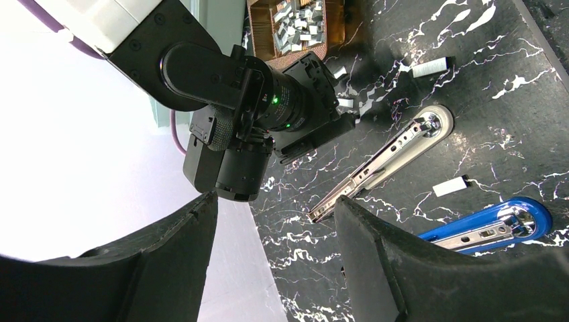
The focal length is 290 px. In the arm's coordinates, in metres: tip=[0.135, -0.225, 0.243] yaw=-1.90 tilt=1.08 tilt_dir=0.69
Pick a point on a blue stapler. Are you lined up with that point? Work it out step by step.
Blue stapler: at (514, 221)
Going straight down, the gripper lands at: (490, 132)
Offset right in the picture ≈ 0.044 m
Offset up in the picture ≈ -0.066 m
Picture right, in the arm's axes = (cos(yaw), sin(yaw)) = (cos(-1.90), sin(-1.90)) = (-0.323, -0.946)
Picture up, in the arm's axes = (-sin(yaw), cos(yaw)) = (0.946, -0.323)
Move = offset right × picture right + offset up × picture up = 0.044 × (-0.323, -0.946) + (-0.066) × (0.946, -0.323) = (-0.077, -0.020) m
New position = tip + move = (0.135, -0.225) + (-0.077, -0.020) = (0.058, -0.245) m
Distance to move = √((-0.077)² + (-0.020)²) = 0.080 m
Lined up (within 0.02 m)? 0.080 ≥ 0.02, so no
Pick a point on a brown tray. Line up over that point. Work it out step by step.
Brown tray: at (266, 51)
Going straight down, the gripper lands at: (490, 132)
Offset right in the picture ≈ -0.371 m
Offset up in the picture ≈ 0.058 m
Picture right, in the arm's axes = (cos(yaw), sin(yaw)) = (cos(-1.90), sin(-1.90)) = (-0.323, -0.946)
Picture up, in the arm's axes = (-sin(yaw), cos(yaw)) = (0.946, -0.323)
Move = offset right × picture right + offset up × picture up = -0.371 × (-0.323, -0.946) + 0.058 × (0.946, -0.323) = (0.175, 0.332) m
New position = tip + move = (0.135, -0.225) + (0.175, 0.332) = (0.310, 0.107) m
Distance to move = √(0.175² + 0.332²) = 0.375 m
Already lined up (within 0.02 m)? 0.375 ≥ 0.02, so no
